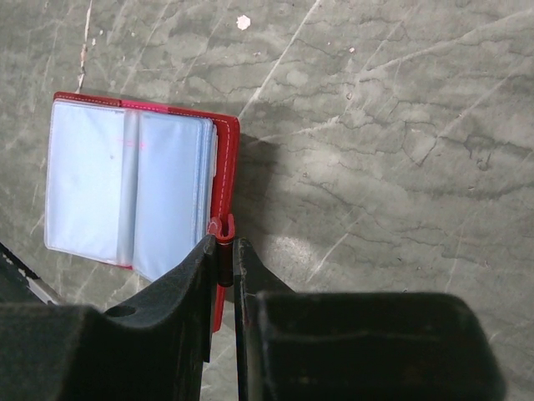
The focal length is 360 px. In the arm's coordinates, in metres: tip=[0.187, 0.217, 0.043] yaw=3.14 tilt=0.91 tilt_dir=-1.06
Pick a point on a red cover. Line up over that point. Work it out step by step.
Red cover: pixel (219, 227)
Spot straight below the gripper: (267, 229)
Gap right in the image: about -0.015 m
Gap up in the image: about 0.003 m
Image right, in the arm's axes = (cos(yaw), sin(yaw)) = (cos(3.14), sin(3.14)) = (-1.000, 0.002)
Image up, in the arm's axes = (-sin(yaw), cos(yaw)) = (-0.002, -1.000)
Move = gap right * image right + gap up * image up = -0.015 * (-1.000, 0.002) + 0.003 * (-0.002, -1.000) = (0.015, -0.003) m
New position = tip + move = (0.187, 0.217) + (0.015, -0.003) = (0.202, 0.214) m
Length of the move = sqrt(0.015^2 + (-0.003)^2) = 0.015 m
Lined up before the move (within 0.02 m)? 0.015 < 0.02, so yes
